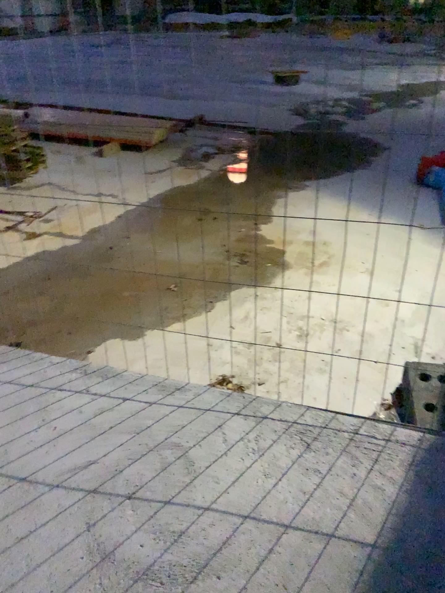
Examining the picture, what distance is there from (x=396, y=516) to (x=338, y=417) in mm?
461

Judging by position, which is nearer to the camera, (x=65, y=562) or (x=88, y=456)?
(x=65, y=562)

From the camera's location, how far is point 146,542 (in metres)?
1.52

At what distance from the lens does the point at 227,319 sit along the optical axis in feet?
9.99

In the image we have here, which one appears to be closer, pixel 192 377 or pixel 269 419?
pixel 269 419

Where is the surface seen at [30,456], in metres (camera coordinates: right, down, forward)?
(-0.72, 0.63, 1.85)

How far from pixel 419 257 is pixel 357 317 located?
0.94m

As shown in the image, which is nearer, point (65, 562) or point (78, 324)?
point (65, 562)

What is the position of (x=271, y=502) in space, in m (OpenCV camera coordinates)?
(0.16, 0.70, 1.61)

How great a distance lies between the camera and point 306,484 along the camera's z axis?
5.47 ft

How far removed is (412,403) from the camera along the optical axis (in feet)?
7.21

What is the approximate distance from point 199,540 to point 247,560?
163 mm

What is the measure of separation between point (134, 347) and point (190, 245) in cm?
143

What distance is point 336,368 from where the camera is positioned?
2643 mm

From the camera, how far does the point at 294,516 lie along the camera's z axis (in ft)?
5.13

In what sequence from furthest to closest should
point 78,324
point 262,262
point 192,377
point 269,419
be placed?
point 262,262
point 78,324
point 192,377
point 269,419

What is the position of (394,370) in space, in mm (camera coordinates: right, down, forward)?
(923, 431, 2633)

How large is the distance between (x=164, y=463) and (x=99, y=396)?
1.67 ft

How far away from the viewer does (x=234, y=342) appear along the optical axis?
2842mm

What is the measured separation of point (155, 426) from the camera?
1.95 m

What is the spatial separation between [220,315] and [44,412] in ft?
4.34

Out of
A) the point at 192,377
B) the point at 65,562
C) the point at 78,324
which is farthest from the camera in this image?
the point at 78,324

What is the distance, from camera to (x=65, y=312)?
126 inches
